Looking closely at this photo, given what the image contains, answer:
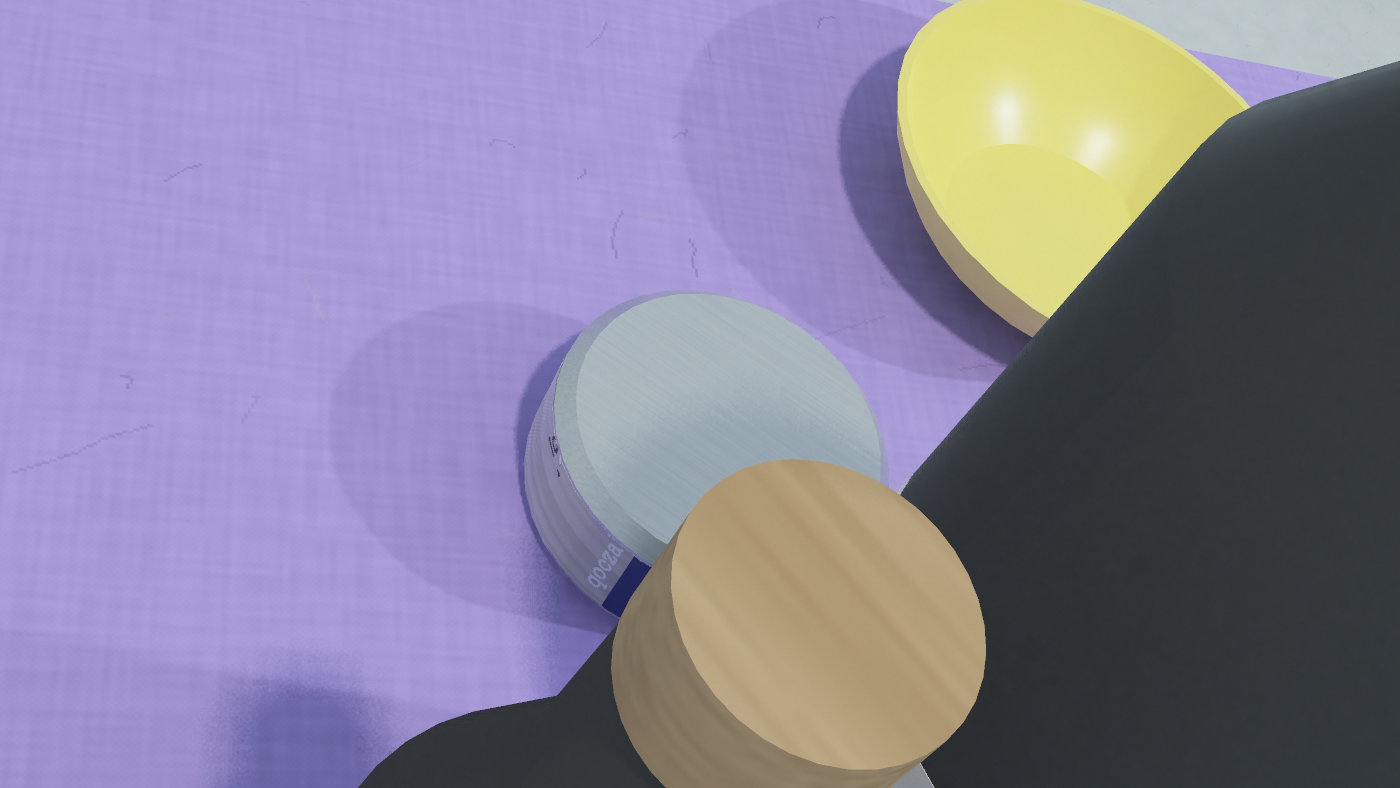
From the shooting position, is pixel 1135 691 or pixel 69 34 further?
pixel 69 34

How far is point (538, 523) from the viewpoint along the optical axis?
1.355 feet

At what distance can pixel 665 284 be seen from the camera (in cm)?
47.5

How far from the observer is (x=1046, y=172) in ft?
1.802

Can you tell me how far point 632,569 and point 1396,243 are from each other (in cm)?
24.2

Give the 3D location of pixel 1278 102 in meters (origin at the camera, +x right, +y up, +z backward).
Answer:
(0.068, 0.034, -0.205)

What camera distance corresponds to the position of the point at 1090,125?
557 millimetres

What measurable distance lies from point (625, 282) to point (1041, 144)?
0.161 meters

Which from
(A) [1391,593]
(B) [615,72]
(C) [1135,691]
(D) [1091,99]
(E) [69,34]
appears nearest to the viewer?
(A) [1391,593]

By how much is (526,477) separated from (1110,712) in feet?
0.764

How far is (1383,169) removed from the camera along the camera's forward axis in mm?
177

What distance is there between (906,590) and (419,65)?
1.188 feet

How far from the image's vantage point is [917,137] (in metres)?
0.515

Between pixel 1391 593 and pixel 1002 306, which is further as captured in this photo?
pixel 1002 306

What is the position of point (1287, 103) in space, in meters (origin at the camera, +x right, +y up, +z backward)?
(0.068, 0.034, -0.202)

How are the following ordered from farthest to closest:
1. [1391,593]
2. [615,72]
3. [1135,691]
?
1. [615,72]
2. [1135,691]
3. [1391,593]

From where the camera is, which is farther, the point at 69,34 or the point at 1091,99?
the point at 1091,99

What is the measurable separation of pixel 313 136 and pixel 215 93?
0.027m

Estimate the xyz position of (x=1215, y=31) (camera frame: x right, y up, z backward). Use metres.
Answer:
(0.629, 0.442, -2.125)

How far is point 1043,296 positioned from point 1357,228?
345 mm

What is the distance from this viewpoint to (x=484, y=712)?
225 mm

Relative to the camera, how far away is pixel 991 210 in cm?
53.1

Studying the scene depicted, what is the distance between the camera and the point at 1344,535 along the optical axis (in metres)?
0.173
